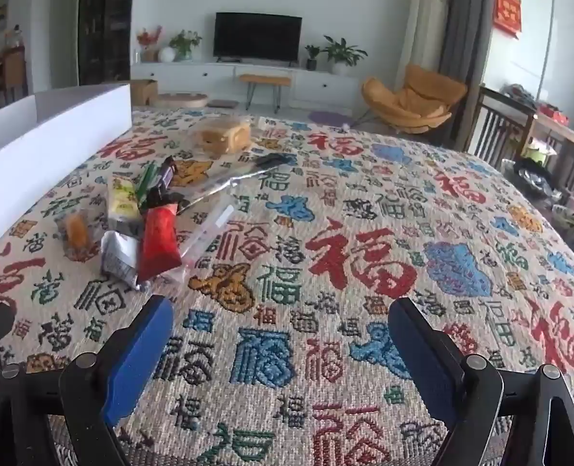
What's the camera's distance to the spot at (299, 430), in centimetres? Approx. 16.5 centimetres.
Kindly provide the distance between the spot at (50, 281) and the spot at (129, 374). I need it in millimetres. Approx. 240 millimetres.
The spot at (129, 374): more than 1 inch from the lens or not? Yes.
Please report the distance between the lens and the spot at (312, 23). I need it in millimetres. Approx. 2390 millimetres.
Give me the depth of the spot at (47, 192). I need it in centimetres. Approx. 33.3 centimetres.
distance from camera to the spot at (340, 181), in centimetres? Approx. 45.4 centimetres.
